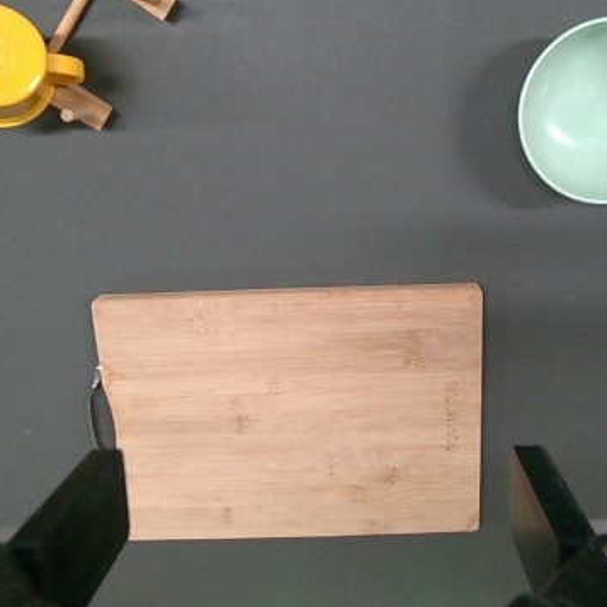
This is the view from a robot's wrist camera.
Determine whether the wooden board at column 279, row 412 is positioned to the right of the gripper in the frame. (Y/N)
N
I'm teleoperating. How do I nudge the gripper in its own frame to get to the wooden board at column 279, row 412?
63 millimetres to the left; 126 millimetres down; 408 millimetres forward
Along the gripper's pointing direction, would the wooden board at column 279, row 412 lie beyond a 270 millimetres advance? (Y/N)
Y
